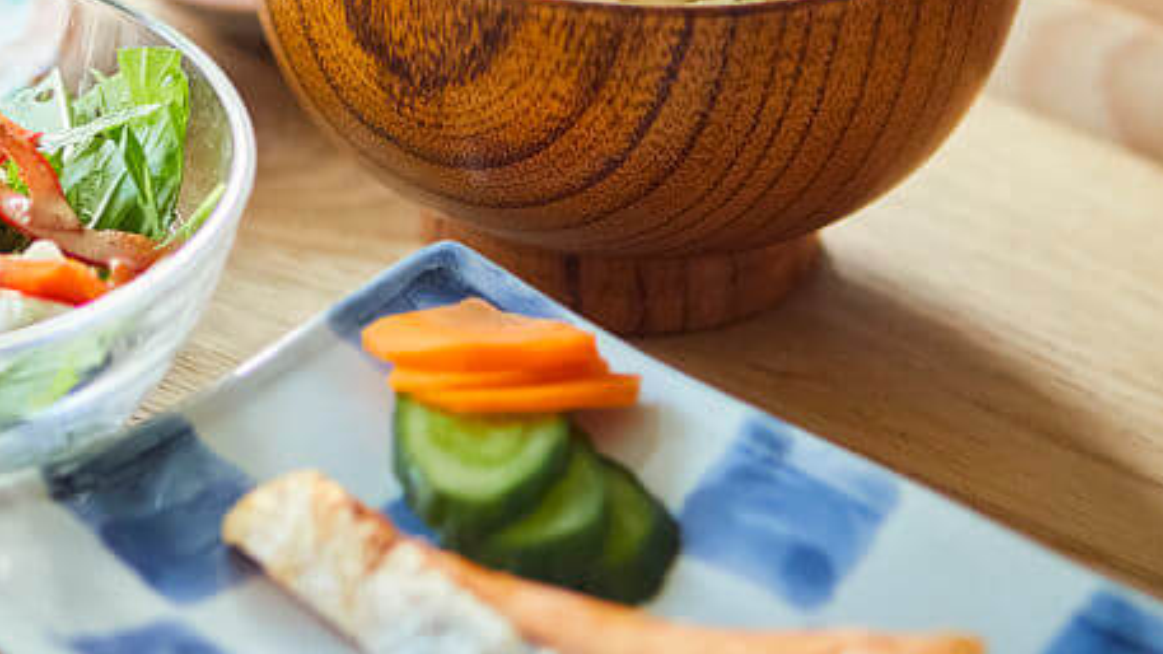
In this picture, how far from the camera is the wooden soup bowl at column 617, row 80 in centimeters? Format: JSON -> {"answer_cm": 53.8}
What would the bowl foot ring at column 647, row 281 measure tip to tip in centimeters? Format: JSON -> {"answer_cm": 5.8}
